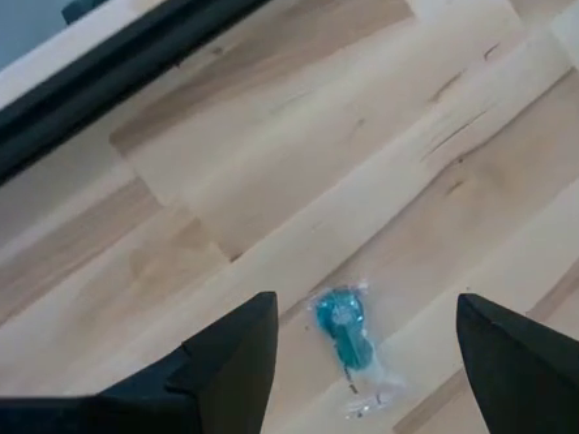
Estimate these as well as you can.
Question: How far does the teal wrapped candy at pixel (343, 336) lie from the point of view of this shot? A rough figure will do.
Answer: The camera depth at the teal wrapped candy at pixel (343, 336) is 23 cm.

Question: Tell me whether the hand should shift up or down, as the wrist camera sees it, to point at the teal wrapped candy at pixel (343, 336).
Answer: From the wrist cam's viewpoint, getting the tool on the teal wrapped candy at pixel (343, 336) means going down.

